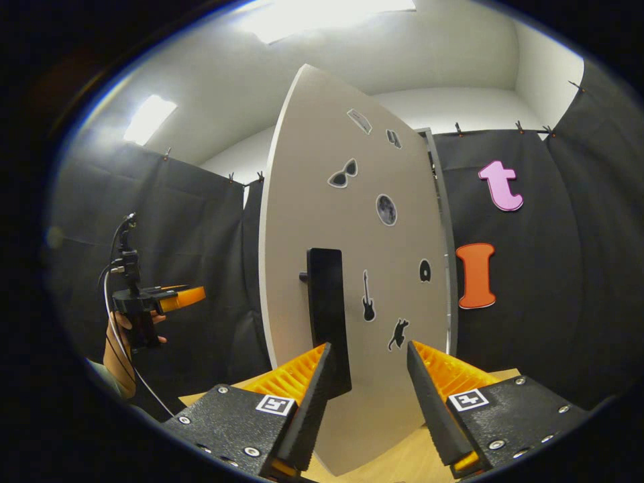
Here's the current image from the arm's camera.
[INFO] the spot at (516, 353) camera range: 482 millimeters
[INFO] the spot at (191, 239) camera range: 1067 millimeters
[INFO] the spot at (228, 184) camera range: 1428 millimeters
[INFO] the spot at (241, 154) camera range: 2439 millimeters
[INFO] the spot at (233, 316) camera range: 1148 millimeters
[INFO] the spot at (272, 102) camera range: 1845 millimeters
